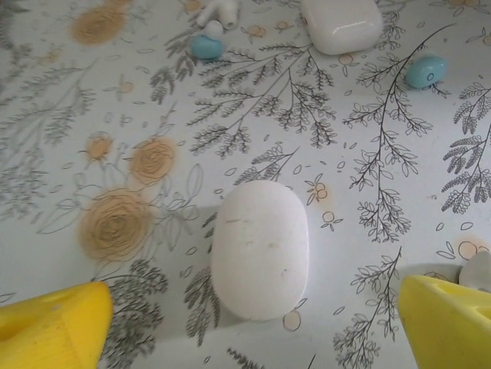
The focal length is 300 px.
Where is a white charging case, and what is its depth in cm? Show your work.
Position in the image: (341, 26)
Edge pixels: (308, 27), (382, 27)
Span in the image = 382 − 308 = 74 px
Actual span ≈ 4.5 cm
Depth = focal length × actual span ÷ span in the image = 300 × 4.5 ÷ 74 = 18.2 cm
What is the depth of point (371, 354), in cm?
12.4
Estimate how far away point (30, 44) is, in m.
0.236
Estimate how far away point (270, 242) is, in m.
0.124
